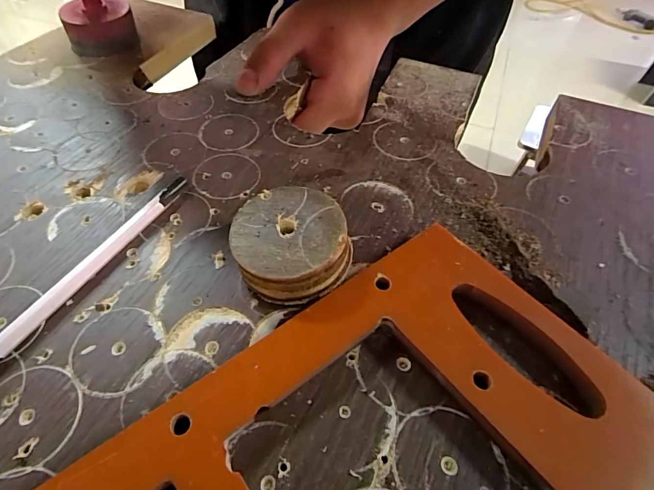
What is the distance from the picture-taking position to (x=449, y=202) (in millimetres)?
196

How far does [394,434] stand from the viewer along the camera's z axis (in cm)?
12.9

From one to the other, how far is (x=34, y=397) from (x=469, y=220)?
0.190 m

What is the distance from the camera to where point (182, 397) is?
0.396ft

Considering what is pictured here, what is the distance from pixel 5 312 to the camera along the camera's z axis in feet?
0.468

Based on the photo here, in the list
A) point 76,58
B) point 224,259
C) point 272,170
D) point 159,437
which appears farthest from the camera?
point 76,58

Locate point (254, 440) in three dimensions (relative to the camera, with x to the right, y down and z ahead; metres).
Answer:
(-0.024, 0.063, 0.123)

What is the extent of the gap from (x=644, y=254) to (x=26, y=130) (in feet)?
1.065

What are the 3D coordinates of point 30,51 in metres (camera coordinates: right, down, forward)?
(-0.222, -0.145, 0.270)

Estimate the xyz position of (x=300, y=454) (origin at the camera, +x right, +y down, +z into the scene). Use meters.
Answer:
(-0.009, 0.066, 0.122)

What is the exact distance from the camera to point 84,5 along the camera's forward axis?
25.8cm

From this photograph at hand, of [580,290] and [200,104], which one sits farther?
[200,104]

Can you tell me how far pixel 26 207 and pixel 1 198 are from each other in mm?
16

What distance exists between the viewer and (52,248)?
0.534 feet

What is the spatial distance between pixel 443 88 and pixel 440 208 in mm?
111

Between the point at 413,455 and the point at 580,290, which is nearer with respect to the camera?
the point at 413,455

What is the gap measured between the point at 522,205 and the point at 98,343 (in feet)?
0.652

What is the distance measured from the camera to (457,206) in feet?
0.639

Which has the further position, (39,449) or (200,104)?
(200,104)

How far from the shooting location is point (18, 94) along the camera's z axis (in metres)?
0.237

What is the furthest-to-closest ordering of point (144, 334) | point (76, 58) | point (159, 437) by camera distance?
point (76, 58), point (144, 334), point (159, 437)

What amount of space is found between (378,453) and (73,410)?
0.102 meters

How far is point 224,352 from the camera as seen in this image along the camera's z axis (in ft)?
0.463
